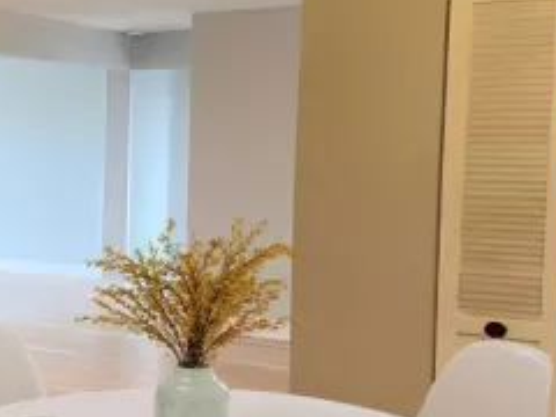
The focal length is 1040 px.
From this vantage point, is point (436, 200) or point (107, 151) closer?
point (436, 200)

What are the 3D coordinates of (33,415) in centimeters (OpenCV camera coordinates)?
(-54, 46, 225)

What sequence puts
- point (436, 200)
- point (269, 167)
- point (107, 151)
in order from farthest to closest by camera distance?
point (107, 151) > point (269, 167) > point (436, 200)

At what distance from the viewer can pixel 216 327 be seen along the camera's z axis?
209cm

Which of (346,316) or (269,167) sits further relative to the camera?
(269,167)

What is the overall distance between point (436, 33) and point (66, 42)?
17.6 ft

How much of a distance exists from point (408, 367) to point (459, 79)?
1.10 meters

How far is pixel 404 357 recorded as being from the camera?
4202mm

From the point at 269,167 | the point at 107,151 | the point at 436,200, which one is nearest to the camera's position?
the point at 436,200

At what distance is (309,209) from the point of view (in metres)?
4.34

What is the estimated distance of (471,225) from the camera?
4.05 m

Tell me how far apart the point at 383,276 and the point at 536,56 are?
977 millimetres

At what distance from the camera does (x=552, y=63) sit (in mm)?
3917

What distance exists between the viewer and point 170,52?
999 centimetres

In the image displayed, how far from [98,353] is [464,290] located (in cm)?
349

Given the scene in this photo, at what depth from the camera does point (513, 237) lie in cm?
400

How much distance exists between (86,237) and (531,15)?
313 inches

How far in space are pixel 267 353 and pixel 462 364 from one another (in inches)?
163

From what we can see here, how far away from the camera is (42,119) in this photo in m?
11.4

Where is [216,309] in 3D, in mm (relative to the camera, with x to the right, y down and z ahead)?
(-123, 198, 2063)

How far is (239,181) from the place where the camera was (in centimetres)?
785

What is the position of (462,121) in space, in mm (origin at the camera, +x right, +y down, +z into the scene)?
(649, -319, 4050)
